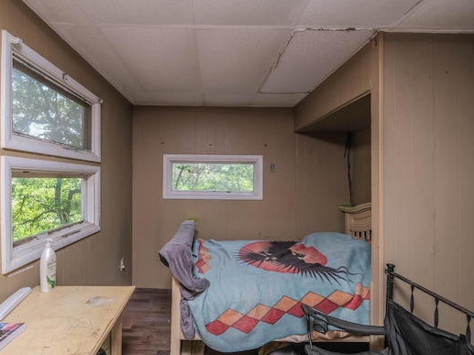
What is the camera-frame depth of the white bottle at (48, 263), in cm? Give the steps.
Edge pixels: (48, 240), (47, 292)
True span across the view ≈ 27.4 cm
Span in the image = sqrt((48 - 47)^2 + (292 - 240)^2) = 52 px
Focal length ≈ 240 px
Distance from the camera = focal length * true span / span in the image = 240 * 27.4 / 52 = 126.5 cm
